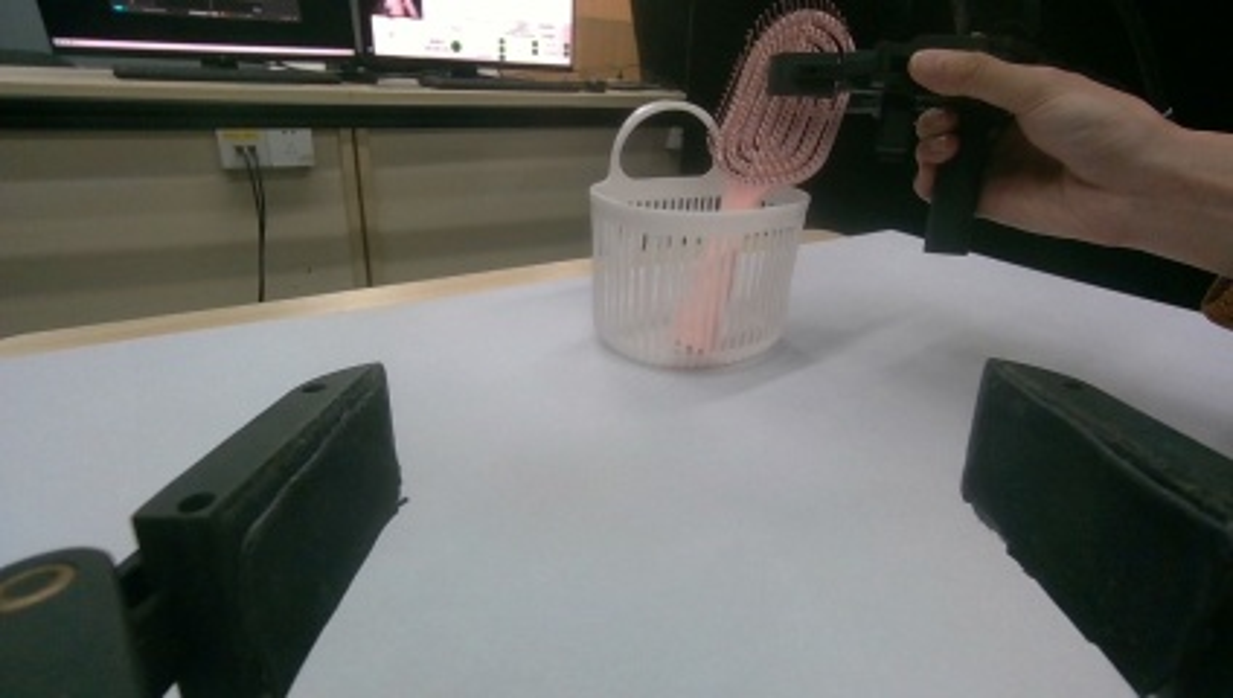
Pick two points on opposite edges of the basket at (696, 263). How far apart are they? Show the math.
Actual size ≈ 12.0 cm
Edges: (591, 218), (794, 258)
Apparent size = sqrt((794 - 591)^2 + (258 - 218)^2) = 207 px
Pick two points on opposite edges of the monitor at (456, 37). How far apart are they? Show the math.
Actual size ≈ 58.7 cm
Edges: (362, 37), (571, 37)
Apparent size = 571 - 362 = 209 px
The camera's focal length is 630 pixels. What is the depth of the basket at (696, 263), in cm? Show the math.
Depth = focal length * actual size / apparent size = 630 * 12.0 / 207 = 36.5 cm
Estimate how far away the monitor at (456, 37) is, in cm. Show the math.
Depth = focal length * actual size / apparent size = 630 * 58.7 / 209 = 176.9 cm
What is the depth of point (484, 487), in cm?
26.2
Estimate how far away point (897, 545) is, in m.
0.244
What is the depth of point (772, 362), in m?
0.386
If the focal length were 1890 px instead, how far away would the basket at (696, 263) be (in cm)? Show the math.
Depth = focal length * actual size / apparent size = 1890 * 12.0 / 207 = 109.6 cm
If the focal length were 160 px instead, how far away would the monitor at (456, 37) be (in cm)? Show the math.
Depth = focal length * actual size / apparent size = 160 * 58.7 / 209 = 44.9 cm
